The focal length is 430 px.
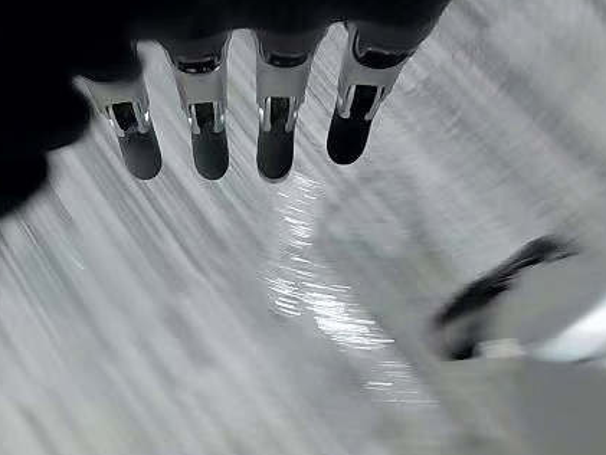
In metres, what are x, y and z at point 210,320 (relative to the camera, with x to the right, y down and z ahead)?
(-0.157, 0.158, 0.722)

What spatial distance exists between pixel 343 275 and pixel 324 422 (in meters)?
0.23

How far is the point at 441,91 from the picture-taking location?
27.93 inches

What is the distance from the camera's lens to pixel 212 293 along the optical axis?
729 mm

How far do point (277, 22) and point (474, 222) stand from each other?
649mm

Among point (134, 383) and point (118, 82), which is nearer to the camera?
point (118, 82)

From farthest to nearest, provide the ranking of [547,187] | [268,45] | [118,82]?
[547,187]
[118,82]
[268,45]

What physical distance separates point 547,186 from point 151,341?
657mm

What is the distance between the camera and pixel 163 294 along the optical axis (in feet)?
2.42

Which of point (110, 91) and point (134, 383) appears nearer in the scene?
point (110, 91)

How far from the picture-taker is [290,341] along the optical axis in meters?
0.70

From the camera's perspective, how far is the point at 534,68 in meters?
0.69

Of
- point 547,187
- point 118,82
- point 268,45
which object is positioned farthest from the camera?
point 547,187

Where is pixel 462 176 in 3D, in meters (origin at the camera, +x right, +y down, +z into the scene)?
(0.233, -0.075, 0.689)

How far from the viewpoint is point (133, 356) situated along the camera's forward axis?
0.73 meters

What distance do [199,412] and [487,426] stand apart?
43.3 cm

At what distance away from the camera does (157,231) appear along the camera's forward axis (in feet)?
2.49

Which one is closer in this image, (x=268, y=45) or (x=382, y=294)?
(x=268, y=45)

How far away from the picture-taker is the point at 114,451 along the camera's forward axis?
711 millimetres

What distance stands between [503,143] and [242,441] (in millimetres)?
606

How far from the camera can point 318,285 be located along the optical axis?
70.5cm

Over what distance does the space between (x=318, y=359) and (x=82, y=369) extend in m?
0.42

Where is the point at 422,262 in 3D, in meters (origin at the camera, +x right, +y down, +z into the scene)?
(0.176, 0.054, 0.685)
